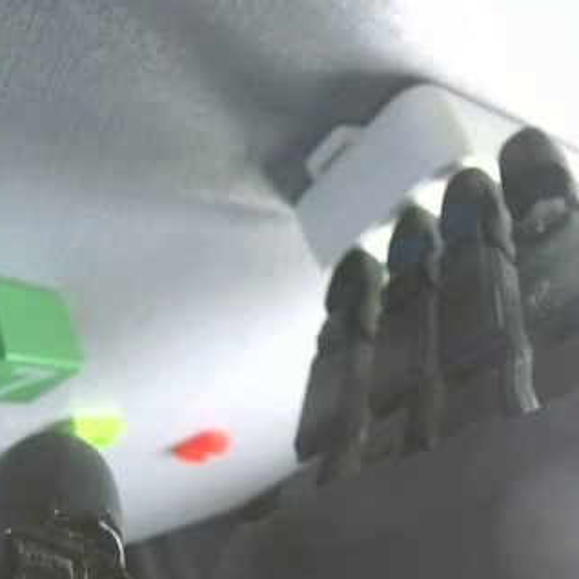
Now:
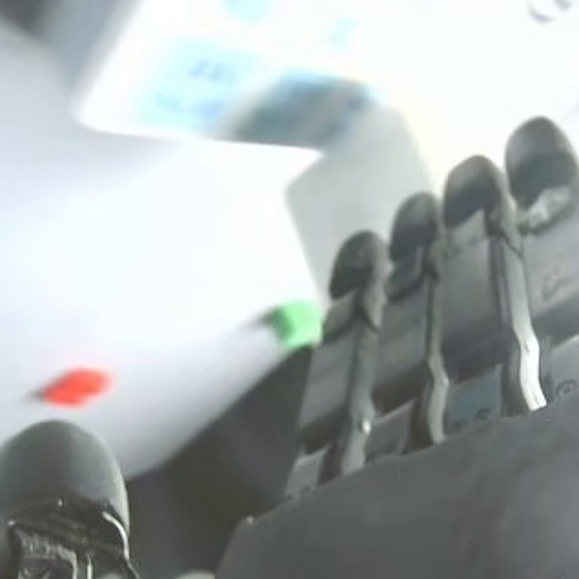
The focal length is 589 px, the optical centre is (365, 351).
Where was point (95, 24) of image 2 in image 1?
[352, 216]
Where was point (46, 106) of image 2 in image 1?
[274, 249]
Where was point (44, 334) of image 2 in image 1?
[196, 403]
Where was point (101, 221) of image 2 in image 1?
[275, 323]
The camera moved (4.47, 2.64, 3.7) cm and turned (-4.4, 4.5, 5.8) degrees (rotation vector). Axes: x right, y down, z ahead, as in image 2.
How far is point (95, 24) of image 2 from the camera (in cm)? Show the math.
Same point in image 1: (352, 216)
Lens distortion: small
Corrected for the turn = (352, 216) rotated by (4.4, -4.5, -5.8) degrees = (289, 171)
Shift in x = 289 - 95 = 194 px
Pixels from centre = 289 - 365 = -76 px
Depth = (focal length * move right - pixels from centre * move ahead) / shift = (589 * 4.47 - (-76) * 3.7) / 194 = (2632.83 - (-281.2)) / 194 = 2914.03 / 194 = 15.0 cm
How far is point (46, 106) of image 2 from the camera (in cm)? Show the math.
Same point in image 1: (274, 249)
Lens distortion: small
Corrected for the turn = (274, 249) rotated by (4.4, -4.5, -5.8) degrees = (212, 212)
Shift in x = 212 - 46 = 166 px
Pixels from centre = 212 - 365 = -153 px
Depth = (focal length * move right - pixels from centre * move ahead) / shift = (589 * 4.47 - (-153) * 3.7) / 166 = (2632.83 - (-566.1)) / 166 = 3198.93 / 166 = 19.3 cm
